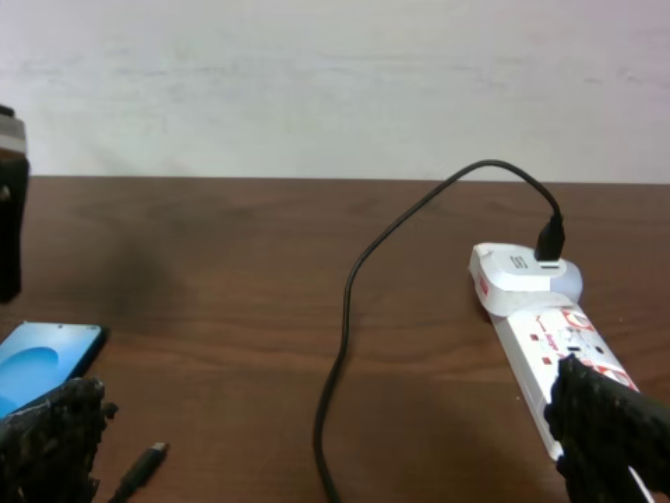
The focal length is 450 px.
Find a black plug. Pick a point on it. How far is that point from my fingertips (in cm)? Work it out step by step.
Where the fingertips would meet: at (310, 416), depth ≈ 9.5 cm
Black plug: at (549, 246), depth ≈ 31.8 cm
Forward = object depth − fingertip depth = 31.8 − 9.5 = 22.3 cm
Right of the fingertips ≈ 16.8 cm
Down from the fingertips ≈ -3.7 cm
Total distance = √(forward² + right² + down²) = √(22.3² + 16.8² + (-3.7)²) = 28.2 cm
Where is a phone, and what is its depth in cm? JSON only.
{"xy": [43, 355], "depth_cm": 32.6}
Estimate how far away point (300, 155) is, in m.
0.59
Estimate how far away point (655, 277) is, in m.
0.41
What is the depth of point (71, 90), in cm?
57.2
